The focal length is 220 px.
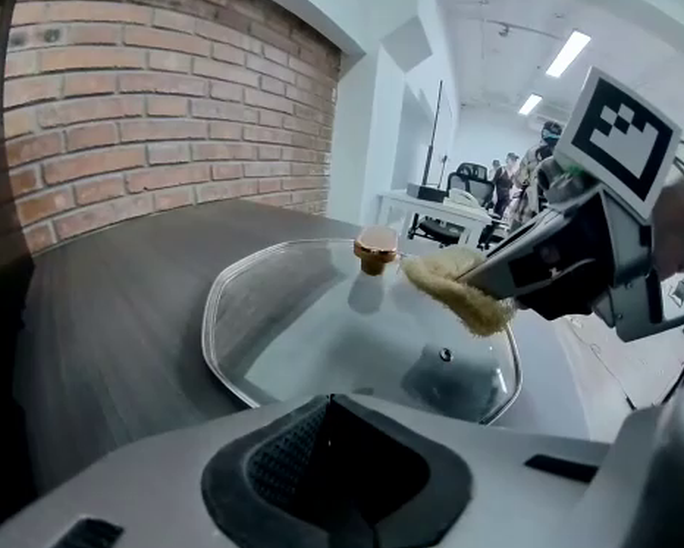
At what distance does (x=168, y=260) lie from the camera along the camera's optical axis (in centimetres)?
25.3

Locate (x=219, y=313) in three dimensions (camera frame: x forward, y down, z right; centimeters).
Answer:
(17.8, 3.5, -10.9)

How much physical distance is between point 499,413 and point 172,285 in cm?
32.2

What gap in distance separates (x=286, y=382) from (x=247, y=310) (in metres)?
0.084

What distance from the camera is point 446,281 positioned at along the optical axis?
0.170m

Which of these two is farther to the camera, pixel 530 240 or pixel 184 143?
pixel 184 143

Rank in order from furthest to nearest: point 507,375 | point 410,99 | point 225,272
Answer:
point 410,99 → point 225,272 → point 507,375

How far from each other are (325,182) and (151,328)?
1083 mm

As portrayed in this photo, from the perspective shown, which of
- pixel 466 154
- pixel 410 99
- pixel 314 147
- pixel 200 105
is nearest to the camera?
pixel 200 105

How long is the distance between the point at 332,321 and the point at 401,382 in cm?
7.7

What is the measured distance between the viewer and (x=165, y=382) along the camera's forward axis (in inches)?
4.39

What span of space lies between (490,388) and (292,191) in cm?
94.5

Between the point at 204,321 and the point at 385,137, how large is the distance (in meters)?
1.257

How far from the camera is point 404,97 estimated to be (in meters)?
1.312

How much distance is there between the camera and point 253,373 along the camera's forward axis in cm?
13.2

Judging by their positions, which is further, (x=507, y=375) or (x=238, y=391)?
(x=507, y=375)

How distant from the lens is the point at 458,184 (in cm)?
222.5

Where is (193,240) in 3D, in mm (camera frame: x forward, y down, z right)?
(325, -60, -249)

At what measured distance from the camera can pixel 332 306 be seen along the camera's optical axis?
0.207 metres

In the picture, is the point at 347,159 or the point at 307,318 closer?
the point at 307,318

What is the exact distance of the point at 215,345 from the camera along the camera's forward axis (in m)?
0.146

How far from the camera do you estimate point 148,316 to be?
0.525 ft

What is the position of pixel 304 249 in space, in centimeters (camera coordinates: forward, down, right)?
(32.1, -3.7, -5.5)
